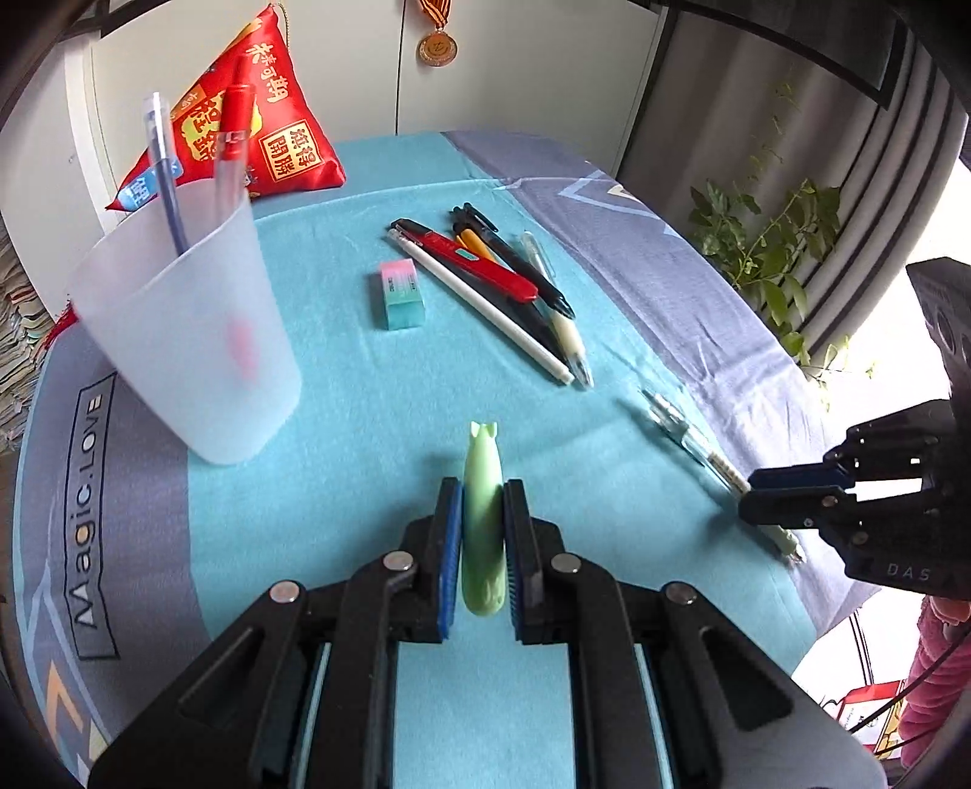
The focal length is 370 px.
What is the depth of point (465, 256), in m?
0.208
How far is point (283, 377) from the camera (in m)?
0.137
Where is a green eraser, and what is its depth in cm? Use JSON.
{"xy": [483, 510], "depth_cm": 11.1}
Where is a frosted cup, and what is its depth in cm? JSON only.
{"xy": [182, 328], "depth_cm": 7.7}
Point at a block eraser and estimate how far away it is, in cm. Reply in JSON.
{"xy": [398, 295], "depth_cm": 18.3}
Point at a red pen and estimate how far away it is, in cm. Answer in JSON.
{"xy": [234, 134], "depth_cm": 6.2}
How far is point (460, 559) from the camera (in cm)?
10.9
